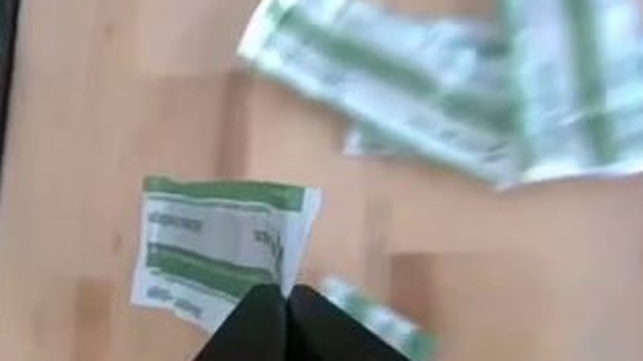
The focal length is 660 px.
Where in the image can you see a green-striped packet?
(219, 247)

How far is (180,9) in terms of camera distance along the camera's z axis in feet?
0.73

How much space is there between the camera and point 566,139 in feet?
0.61

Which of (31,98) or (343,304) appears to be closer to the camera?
(343,304)

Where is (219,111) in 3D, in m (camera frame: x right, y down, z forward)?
(-0.034, -0.023, 0.213)

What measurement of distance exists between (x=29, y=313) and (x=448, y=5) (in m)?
0.17

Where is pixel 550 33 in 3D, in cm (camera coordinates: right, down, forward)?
(6.1, -4.0, 19.2)

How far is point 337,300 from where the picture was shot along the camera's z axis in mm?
194

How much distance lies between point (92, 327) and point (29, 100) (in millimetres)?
87

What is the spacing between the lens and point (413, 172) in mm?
197

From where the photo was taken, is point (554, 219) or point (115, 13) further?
point (115, 13)

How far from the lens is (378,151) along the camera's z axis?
200 mm

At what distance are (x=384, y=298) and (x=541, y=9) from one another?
0.09 meters

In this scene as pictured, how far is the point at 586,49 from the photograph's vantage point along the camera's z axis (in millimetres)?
190

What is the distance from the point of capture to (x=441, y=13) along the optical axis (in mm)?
202

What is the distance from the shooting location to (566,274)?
184 millimetres

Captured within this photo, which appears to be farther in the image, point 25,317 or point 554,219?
point 25,317
